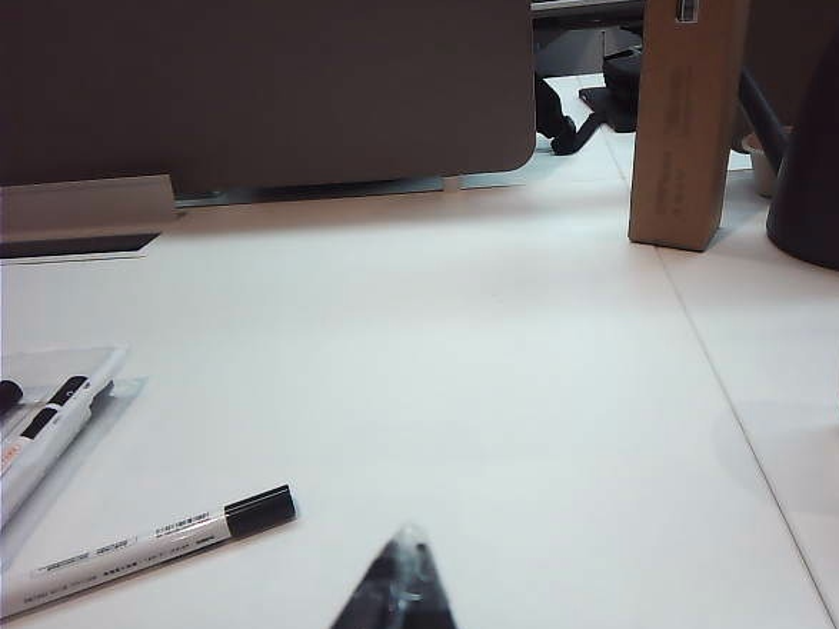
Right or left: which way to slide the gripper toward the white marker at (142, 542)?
Left.
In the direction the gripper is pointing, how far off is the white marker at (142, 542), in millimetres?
Approximately 140 mm.
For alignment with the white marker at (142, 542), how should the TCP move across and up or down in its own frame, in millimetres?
Left by 148 mm, then down by 177 mm.
